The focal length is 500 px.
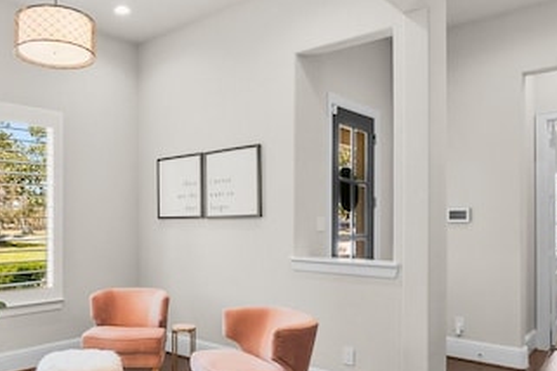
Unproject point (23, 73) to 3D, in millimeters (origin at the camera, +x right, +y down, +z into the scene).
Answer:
(-2254, -996, 4194)

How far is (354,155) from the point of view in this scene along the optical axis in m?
5.21

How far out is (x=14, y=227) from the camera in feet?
13.3

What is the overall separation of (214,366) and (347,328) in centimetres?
124

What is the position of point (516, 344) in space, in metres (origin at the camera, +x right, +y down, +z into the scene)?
(2.06, 1.44, 4.88)

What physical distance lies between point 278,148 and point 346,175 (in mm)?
1019

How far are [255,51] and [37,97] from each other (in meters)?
1.99

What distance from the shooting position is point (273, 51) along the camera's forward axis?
4297 mm

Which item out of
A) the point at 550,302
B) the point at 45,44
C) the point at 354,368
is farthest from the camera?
the point at 550,302

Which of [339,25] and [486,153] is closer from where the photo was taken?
[339,25]

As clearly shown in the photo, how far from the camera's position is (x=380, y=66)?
18.6 ft

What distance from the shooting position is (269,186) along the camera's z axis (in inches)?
168

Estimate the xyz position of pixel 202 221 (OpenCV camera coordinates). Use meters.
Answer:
(-0.73, 0.34, 4.68)

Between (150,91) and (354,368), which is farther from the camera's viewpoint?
(150,91)

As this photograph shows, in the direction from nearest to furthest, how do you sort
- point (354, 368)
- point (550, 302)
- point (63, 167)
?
point (354, 368) → point (63, 167) → point (550, 302)

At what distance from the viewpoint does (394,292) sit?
3.66 m

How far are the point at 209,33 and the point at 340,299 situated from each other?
2662mm

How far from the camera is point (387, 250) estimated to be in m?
5.58

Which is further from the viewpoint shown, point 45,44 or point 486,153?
point 486,153

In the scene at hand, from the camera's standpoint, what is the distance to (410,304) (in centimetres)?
339

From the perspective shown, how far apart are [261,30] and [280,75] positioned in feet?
1.51

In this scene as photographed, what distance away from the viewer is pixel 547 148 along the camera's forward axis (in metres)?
5.75

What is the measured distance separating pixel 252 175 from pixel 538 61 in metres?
2.68
